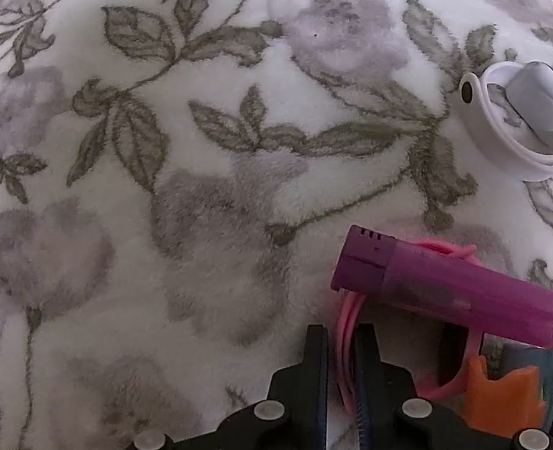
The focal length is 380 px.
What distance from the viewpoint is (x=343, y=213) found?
13.4 cm

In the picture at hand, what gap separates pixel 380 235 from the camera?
0.11 meters

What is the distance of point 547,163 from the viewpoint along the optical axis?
0.412 feet

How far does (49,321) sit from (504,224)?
0.18 m

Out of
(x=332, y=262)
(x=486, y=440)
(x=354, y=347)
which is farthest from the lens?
(x=332, y=262)

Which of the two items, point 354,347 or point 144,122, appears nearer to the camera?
point 354,347

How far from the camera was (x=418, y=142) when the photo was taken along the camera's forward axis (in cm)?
14.3

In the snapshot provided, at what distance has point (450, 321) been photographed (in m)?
0.10

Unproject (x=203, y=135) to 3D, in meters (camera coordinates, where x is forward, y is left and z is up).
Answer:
(0.140, 0.028, 0.034)

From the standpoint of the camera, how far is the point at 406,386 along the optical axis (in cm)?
8.4

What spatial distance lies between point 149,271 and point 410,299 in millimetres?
86

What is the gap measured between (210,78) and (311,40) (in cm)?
4.7

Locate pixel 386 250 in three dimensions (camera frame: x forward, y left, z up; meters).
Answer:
(0.106, -0.031, -0.007)

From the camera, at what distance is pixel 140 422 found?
4.48 inches

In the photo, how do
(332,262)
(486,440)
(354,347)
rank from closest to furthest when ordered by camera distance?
(486,440), (354,347), (332,262)

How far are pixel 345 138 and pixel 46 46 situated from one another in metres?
0.15

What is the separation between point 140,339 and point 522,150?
0.523 ft

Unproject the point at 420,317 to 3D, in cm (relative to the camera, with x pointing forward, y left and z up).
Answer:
(12.5, -5.0, -3.3)

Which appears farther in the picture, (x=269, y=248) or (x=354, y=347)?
(x=269, y=248)

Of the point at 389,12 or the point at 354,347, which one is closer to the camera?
the point at 354,347

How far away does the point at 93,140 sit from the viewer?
13.8 cm

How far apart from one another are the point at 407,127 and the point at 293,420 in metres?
0.12

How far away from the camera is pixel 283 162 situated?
138mm
